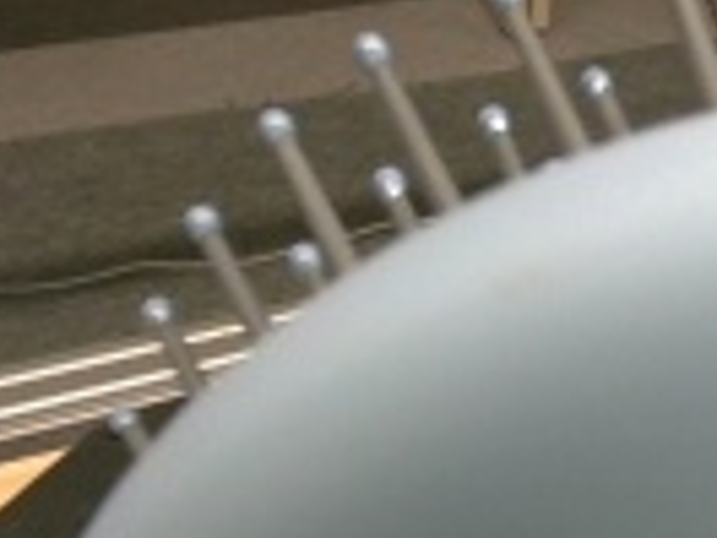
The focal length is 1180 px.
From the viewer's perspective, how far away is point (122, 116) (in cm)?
157.2

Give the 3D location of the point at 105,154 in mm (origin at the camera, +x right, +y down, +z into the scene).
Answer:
(-286, -131, 1517)

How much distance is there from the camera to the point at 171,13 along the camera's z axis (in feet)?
5.739

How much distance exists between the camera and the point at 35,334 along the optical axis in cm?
130.1

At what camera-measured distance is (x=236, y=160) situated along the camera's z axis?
1.499 m

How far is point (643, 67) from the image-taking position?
1.617m

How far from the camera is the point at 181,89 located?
5.298 ft

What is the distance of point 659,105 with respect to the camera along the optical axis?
5.067ft

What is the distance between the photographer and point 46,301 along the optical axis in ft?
4.378

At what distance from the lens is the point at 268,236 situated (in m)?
1.397
